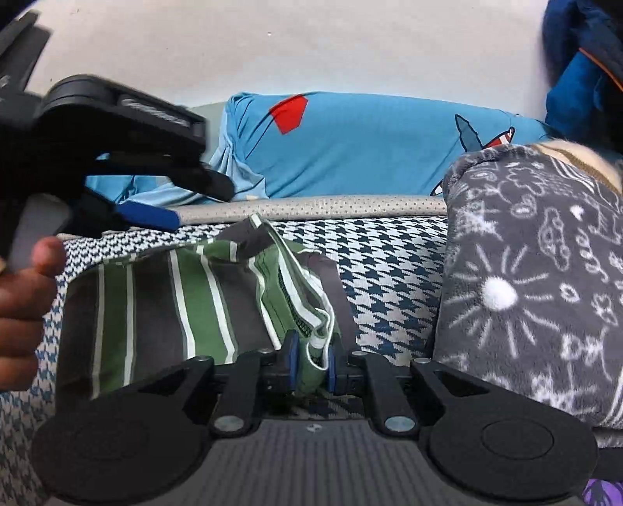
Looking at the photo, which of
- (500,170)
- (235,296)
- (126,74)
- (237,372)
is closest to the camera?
(237,372)

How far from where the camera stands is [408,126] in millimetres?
378

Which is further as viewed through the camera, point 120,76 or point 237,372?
point 120,76

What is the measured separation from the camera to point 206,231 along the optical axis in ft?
1.194

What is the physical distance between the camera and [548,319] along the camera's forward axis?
86mm

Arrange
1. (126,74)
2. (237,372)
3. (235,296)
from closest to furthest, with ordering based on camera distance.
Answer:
1. (237,372)
2. (235,296)
3. (126,74)

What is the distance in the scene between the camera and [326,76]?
403 millimetres

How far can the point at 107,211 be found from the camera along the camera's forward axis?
0.157 m

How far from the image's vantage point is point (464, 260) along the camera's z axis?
4.99 inches

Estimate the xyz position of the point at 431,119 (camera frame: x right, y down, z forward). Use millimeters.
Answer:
(179, -230, 375)

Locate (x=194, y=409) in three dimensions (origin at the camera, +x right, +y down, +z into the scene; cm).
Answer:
(-3.0, 3.6, 6.4)

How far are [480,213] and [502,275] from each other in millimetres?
44

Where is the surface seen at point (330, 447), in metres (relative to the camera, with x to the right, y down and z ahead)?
(0.003, 0.035, 0.049)

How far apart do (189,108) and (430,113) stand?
0.381 metres

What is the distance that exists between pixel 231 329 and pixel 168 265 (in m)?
0.093

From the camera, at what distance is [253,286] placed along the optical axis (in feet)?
0.680

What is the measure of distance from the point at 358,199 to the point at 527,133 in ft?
1.134

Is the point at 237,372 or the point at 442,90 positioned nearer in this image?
the point at 237,372

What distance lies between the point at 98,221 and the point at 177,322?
94mm

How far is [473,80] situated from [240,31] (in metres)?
0.424

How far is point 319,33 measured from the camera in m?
0.364

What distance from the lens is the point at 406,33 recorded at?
1.170ft

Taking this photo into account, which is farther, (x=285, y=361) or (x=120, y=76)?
(x=120, y=76)
